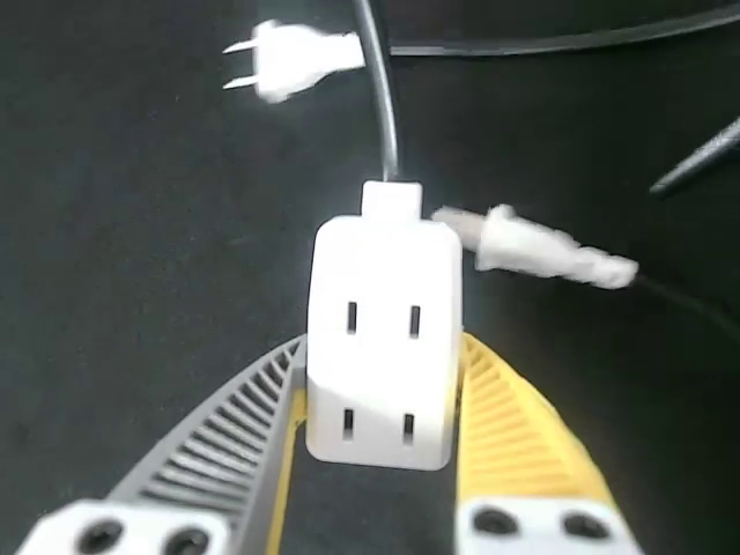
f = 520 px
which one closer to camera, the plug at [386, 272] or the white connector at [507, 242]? the plug
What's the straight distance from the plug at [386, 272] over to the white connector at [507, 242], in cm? 4.6 cm
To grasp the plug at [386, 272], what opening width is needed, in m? 0.032 m
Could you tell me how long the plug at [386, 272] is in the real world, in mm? 61 mm
